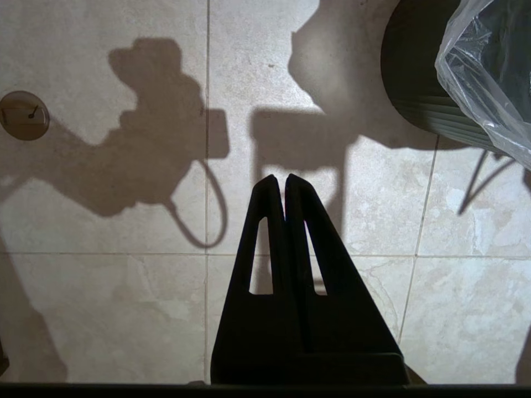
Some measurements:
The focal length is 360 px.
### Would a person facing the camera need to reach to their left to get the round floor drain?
no

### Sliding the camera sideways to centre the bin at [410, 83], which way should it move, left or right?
right

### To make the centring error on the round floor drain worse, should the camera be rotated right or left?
right

